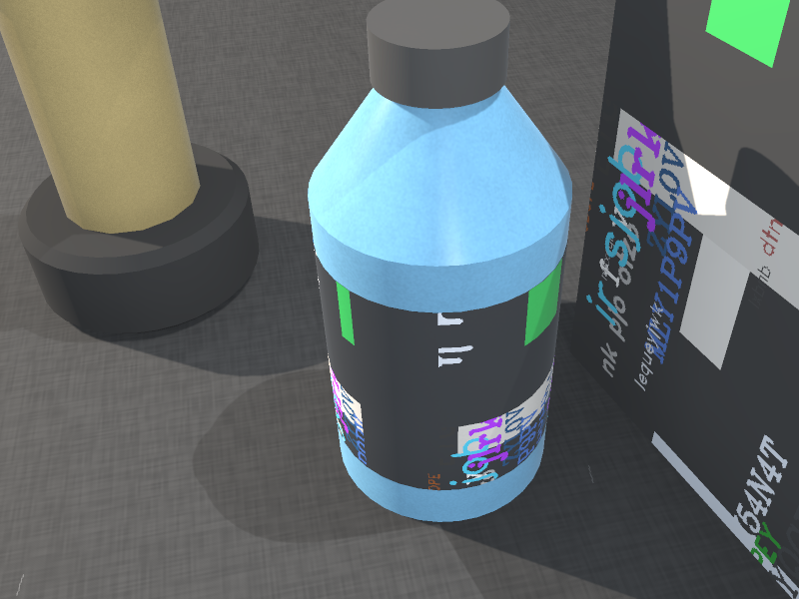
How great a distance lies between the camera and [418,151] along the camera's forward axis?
0.182 m

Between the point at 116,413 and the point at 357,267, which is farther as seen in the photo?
the point at 116,413

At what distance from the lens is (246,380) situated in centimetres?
29.1

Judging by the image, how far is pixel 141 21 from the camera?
0.859ft

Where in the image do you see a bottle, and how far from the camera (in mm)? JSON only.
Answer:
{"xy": [440, 267], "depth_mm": 184}

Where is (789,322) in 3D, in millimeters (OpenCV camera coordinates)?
(87, 5, 193)

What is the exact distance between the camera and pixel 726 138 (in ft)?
0.633

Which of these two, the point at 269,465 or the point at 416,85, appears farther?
the point at 269,465

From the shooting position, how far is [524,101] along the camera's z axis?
426 millimetres

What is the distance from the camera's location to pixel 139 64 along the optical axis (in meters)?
0.266

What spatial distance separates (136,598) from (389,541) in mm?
69

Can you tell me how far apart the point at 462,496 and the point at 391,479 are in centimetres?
2.0

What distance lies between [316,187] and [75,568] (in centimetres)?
12.8

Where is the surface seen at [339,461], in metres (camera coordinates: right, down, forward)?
(-0.018, 0.049, 0.264)

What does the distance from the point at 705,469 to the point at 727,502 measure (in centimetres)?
1.0

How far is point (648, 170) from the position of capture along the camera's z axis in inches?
8.76

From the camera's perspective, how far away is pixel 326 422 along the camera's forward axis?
275 millimetres

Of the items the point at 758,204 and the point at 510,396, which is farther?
the point at 510,396
